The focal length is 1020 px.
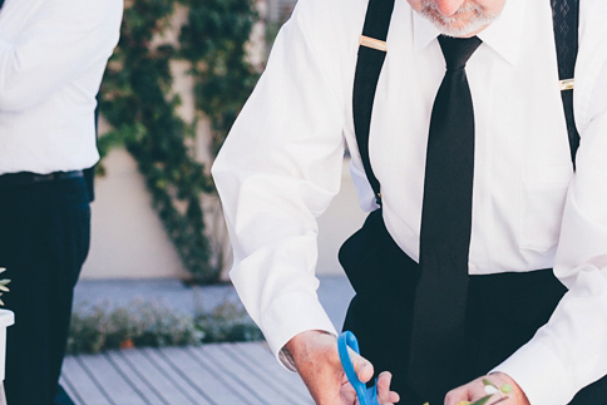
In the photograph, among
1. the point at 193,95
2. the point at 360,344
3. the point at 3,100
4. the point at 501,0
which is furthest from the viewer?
the point at 193,95

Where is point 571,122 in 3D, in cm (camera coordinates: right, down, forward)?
(45, -13, 172)

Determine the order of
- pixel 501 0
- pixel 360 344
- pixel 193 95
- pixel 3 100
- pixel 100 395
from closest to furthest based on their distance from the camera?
pixel 501 0
pixel 360 344
pixel 3 100
pixel 100 395
pixel 193 95

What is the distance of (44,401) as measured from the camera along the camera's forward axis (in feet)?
8.78

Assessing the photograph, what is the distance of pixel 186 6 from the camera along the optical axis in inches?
265

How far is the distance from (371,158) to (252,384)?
274cm

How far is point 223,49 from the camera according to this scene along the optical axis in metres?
6.76

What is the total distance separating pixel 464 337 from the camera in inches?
71.7

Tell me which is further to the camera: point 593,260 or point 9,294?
point 9,294

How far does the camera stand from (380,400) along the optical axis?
1.58 metres

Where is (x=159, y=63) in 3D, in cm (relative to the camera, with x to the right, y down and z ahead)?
(-95, -92, 666)

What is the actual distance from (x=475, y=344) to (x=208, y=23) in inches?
203

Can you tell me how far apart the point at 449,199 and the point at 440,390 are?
1.13 ft

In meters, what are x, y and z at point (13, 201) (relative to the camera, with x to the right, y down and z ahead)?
(-0.77, 0.00, 2.68)

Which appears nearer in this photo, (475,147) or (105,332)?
(475,147)

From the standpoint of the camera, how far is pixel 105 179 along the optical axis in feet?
22.0

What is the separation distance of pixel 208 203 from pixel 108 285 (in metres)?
0.88

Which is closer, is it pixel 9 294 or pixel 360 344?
pixel 360 344

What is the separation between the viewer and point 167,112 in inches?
263

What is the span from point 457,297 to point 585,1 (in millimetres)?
543

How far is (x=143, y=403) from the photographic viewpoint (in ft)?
13.5

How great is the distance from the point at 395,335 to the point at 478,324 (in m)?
0.15

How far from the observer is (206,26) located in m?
6.68
